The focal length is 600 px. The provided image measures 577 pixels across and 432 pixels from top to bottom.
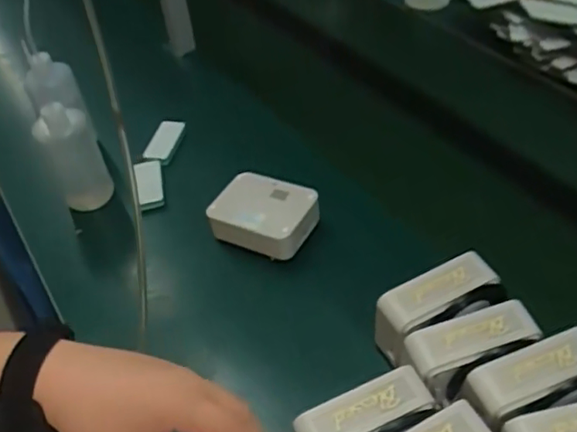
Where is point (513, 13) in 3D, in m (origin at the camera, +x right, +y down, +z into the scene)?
(0.366, -0.330, 0.995)

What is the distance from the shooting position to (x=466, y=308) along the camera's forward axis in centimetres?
60.0

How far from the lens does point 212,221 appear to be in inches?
29.70

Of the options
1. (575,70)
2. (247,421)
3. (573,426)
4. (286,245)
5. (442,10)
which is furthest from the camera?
(442,10)

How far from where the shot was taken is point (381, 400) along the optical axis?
53.3 centimetres

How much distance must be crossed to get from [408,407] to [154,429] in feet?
0.826

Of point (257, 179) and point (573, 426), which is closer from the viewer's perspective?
point (573, 426)

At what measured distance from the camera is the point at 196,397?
0.379m

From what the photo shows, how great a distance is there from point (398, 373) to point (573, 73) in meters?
0.638

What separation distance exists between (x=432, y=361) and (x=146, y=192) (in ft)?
1.710

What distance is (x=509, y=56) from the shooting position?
100.3 cm

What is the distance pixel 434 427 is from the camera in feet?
1.685

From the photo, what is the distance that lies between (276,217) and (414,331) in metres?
0.235

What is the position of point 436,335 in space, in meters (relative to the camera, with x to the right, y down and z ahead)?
(0.140, 0.113, 0.576)

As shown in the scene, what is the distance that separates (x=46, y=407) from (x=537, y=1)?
3.161 feet

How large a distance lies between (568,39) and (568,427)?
639 mm

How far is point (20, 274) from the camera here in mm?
1272

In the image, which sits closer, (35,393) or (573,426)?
(35,393)

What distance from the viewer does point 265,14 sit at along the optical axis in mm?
1011

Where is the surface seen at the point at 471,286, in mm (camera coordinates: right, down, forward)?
(182, 70, 606)

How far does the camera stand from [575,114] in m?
0.916

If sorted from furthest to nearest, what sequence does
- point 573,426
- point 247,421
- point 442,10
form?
point 442,10, point 573,426, point 247,421

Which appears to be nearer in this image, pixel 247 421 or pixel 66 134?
pixel 247 421
